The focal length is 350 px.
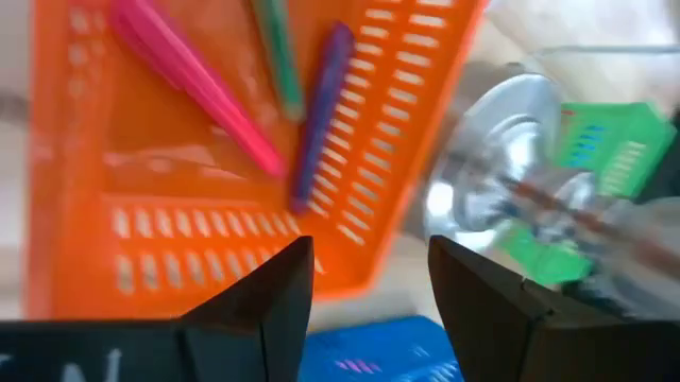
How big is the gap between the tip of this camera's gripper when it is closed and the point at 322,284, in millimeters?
37

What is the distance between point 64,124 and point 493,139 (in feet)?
0.606

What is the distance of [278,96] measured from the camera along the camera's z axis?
14.7cm

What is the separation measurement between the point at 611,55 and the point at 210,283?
359 mm

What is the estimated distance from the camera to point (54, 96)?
66 mm

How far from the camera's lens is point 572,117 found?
10.42 inches

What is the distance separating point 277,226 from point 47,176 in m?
0.096

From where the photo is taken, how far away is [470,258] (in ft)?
0.283

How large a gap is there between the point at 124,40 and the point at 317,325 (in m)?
0.194

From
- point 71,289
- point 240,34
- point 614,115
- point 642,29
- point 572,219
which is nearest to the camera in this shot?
point 71,289

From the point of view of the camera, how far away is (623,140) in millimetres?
261

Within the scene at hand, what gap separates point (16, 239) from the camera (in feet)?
0.388

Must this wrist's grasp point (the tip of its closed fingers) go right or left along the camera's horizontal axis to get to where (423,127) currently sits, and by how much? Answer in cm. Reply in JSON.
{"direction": "right", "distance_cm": 2.0}

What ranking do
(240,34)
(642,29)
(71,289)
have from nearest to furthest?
1. (71,289)
2. (240,34)
3. (642,29)

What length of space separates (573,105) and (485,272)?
25.1 centimetres

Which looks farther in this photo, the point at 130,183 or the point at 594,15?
the point at 594,15

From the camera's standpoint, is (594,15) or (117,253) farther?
(594,15)

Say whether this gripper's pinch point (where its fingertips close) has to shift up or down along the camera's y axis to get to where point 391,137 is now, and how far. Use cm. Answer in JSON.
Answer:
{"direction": "up", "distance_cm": 4.2}

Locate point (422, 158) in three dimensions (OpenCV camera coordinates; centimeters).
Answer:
(3.1, -1.4, 13.2)

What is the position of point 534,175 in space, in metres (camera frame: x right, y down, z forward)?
(0.107, -0.010, 0.190)

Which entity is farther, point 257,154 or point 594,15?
point 594,15

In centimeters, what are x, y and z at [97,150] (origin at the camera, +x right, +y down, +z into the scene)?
(-8.6, -1.5, 11.9)

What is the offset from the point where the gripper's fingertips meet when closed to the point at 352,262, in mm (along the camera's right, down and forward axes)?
(-6, 11, 40)

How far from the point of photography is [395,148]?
13.7cm

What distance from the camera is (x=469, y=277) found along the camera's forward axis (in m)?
0.079

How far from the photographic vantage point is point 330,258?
0.150m

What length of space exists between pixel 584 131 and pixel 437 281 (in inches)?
9.52
